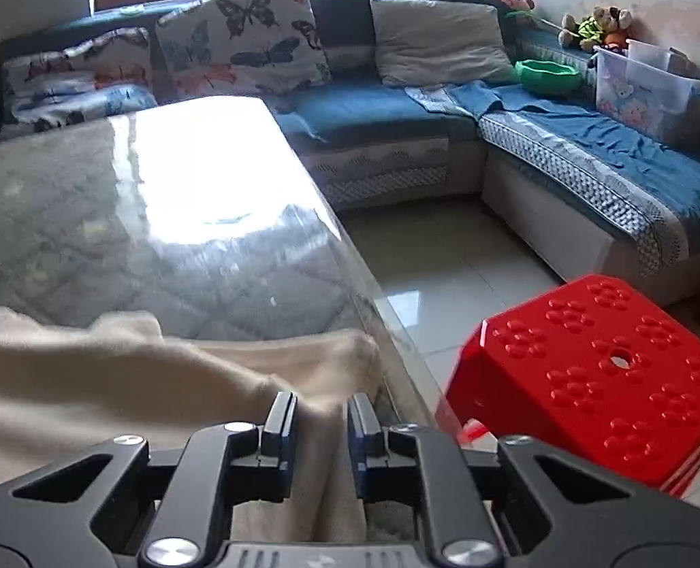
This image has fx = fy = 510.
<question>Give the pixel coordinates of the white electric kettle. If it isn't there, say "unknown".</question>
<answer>unknown</answer>
<question>Give me the direct distance from the spot at (64, 166) to the spot at (449, 247). Report lengths in centimeters.</question>
<answer>126.5 centimetres</answer>
<question>Which one is closer to the lens, the spot at (308, 369) or the red plastic stool near (593, 377), in this image? If it isn't there, say "unknown".</question>
<answer>The spot at (308, 369)</answer>
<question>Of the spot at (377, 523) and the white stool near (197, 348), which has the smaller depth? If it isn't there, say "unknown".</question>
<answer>unknown</answer>
